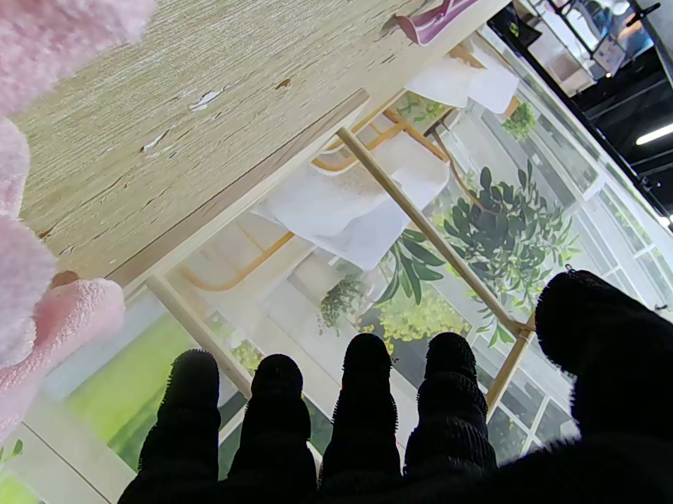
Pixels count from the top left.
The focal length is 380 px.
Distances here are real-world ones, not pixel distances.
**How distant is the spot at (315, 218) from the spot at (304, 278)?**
About 11 cm

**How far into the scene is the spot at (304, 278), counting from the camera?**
About 64 cm

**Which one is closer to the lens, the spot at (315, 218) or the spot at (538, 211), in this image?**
The spot at (315, 218)

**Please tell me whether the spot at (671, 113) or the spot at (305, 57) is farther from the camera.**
The spot at (671, 113)

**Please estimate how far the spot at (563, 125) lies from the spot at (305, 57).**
About 89 cm

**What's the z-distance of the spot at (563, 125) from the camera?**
About 89 cm

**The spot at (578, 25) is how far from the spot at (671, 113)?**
About 199 cm

